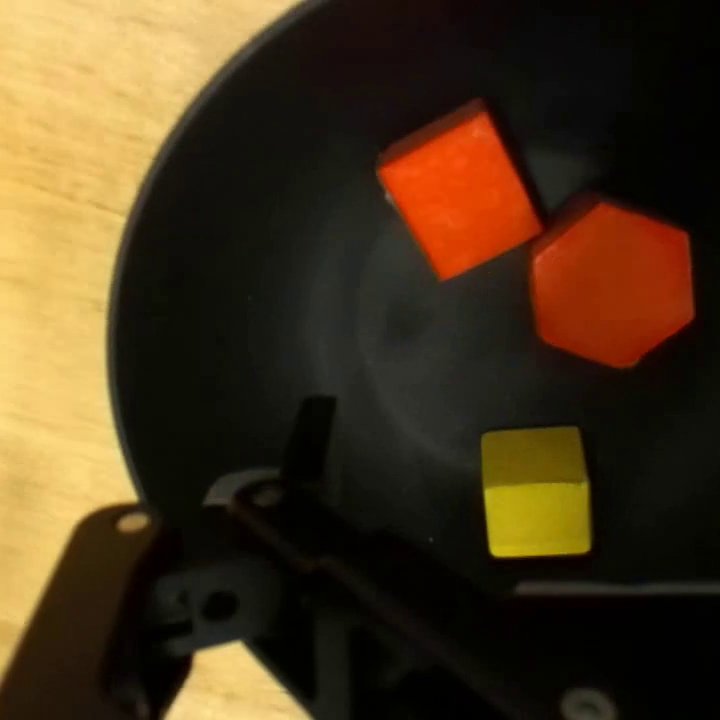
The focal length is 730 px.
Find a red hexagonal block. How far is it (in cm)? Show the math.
Location: (614, 286)
Edge pixels: (531, 258), (694, 313)
Apparent span = sqrt((694 - 531)^2 + (313 - 258)^2) = 172 px
True span ≈ 4.0 cm
Depth = focal length * true span / apparent span = 730 * 4.0 / 172 = 17.0 cm
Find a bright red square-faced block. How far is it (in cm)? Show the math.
Location: (461, 194)
Edge pixels: (424, 128), (490, 258)
Apparent span = sqrt((490 - 424)^2 + (258 - 128)^2) = 146 px
True span ≈ 3.4 cm
Depth = focal length * true span / apparent span = 730 * 3.4 / 146 = 17.0 cm
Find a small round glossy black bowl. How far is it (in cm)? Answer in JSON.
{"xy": [227, 289], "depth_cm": 16.3}
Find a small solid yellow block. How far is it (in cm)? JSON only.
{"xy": [536, 496], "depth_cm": 19.1}
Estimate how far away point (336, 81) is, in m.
0.141
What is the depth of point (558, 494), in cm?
19.0
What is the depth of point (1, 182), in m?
0.206
